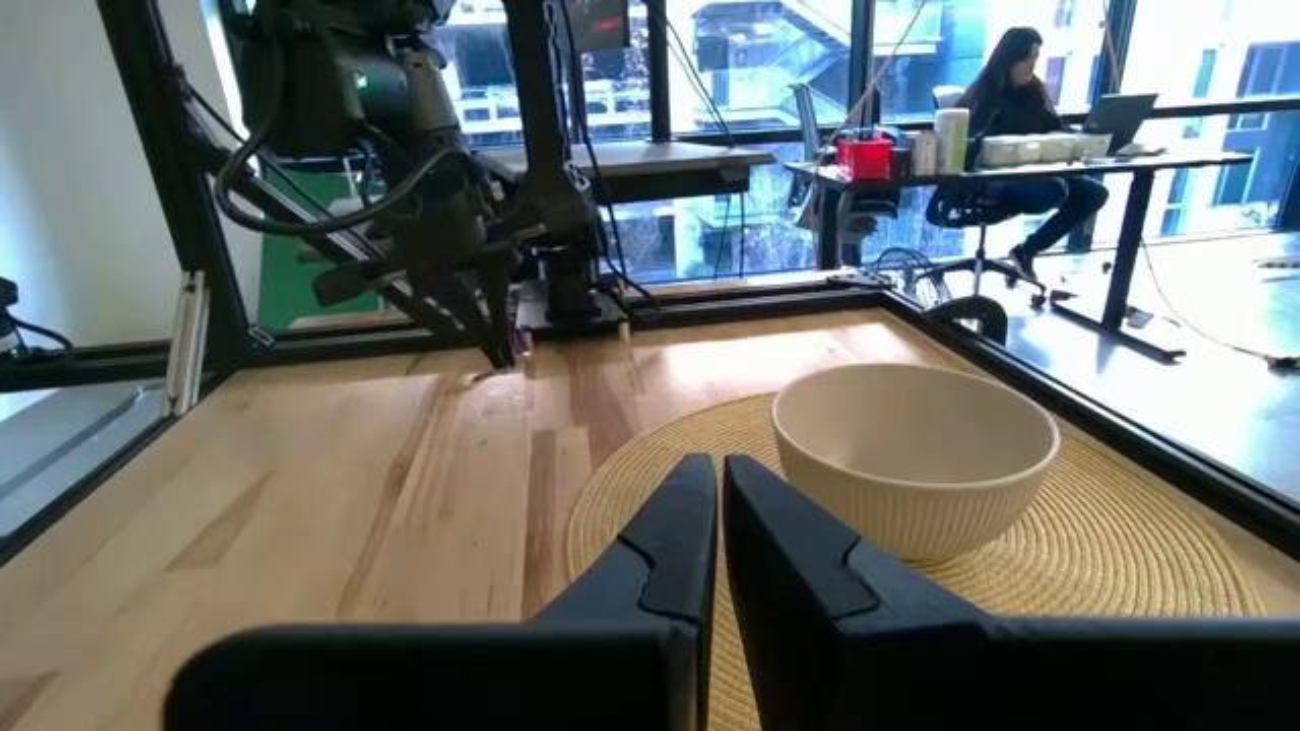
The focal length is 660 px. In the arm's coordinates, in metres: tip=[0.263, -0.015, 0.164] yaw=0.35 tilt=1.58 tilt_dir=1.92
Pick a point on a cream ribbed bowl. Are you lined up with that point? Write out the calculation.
Cream ribbed bowl: at (917, 457)
Where the gripper would land if it went straight down: below the picture
Gap right in the picture ≈ 0.141 m
Gap up in the picture ≈ 0.279 m
Picture right, in the arm's axes = (cos(yaw), sin(yaw)) = (cos(0.35), sin(0.35)) = (0.939, 0.343)
Picture up, in the arm's axes = (-sin(yaw), cos(yaw)) = (-0.343, 0.939)
Move = gap right * picture right + gap up * picture up = 0.141 * (0.939, 0.343) + 0.279 * (-0.343, 0.939) = (0.037, 0.310) m
Target = tip + move = (0.263, -0.015) + (0.037, 0.310) = (0.300, 0.295) m
Length of the move = sqrt(0.037^2 + 0.310^2) = 0.312 m
Lined up (within 0.02 m)? 0.312 >= 0.02, so no
